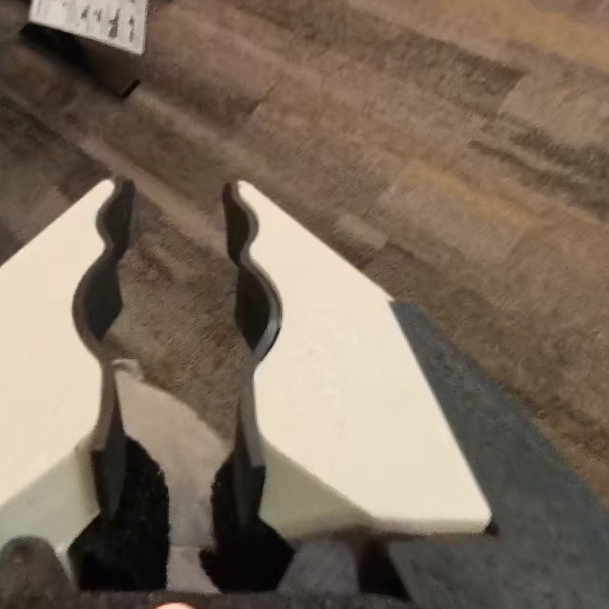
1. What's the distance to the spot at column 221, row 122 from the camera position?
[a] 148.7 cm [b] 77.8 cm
a
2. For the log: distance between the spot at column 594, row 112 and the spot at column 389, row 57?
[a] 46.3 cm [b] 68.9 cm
a
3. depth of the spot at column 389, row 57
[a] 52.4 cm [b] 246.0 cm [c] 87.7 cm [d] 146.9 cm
d
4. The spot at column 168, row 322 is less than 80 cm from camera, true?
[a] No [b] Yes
a
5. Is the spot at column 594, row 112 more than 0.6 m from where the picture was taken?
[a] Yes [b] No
a
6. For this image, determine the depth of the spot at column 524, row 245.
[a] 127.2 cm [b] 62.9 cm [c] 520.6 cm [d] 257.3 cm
a
